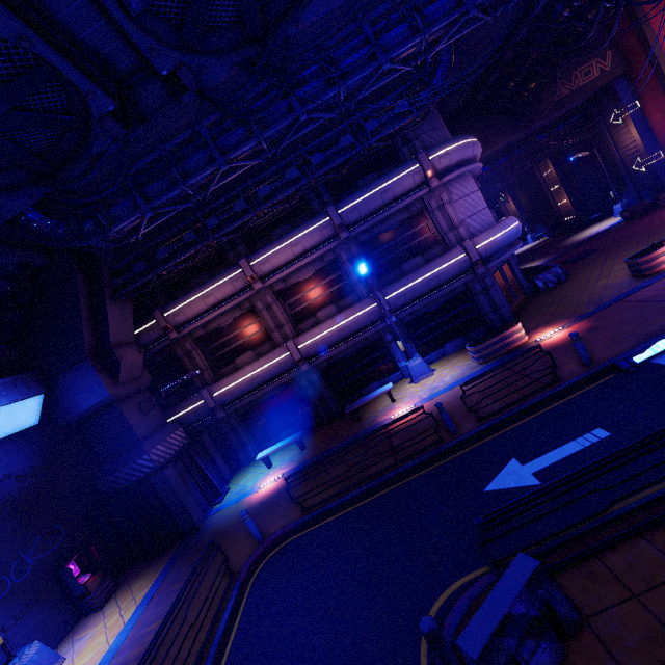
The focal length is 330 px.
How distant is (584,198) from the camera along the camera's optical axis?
31.5 m

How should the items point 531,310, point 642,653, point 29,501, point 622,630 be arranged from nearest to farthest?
point 642,653, point 622,630, point 29,501, point 531,310

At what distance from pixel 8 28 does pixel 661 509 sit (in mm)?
12607

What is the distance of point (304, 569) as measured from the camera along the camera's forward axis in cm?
826

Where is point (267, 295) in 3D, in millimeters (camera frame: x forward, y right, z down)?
(17016, -3323, -1888)

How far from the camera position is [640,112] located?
914 inches

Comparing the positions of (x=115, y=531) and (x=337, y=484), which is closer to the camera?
(x=337, y=484)

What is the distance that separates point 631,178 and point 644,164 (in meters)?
1.44

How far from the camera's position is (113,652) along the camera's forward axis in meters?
8.87

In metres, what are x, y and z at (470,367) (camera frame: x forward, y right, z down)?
(14.23, 5.89, 1.49)

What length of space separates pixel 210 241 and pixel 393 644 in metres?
13.9

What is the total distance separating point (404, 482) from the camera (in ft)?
30.9

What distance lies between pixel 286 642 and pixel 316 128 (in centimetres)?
1792

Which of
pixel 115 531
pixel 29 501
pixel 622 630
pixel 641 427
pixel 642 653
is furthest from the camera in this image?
pixel 115 531

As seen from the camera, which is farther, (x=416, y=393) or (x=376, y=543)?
(x=416, y=393)

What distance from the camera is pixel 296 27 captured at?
8.12m

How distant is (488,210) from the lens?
17578 millimetres

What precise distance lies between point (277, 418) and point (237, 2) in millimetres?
16224

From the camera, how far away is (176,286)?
700 inches

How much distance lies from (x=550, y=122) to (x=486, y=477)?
97.9 ft

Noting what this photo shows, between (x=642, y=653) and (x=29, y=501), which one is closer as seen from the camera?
(x=642, y=653)

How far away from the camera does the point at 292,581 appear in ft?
26.6

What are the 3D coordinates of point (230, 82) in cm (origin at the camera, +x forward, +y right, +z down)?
(1025, -316, -770)
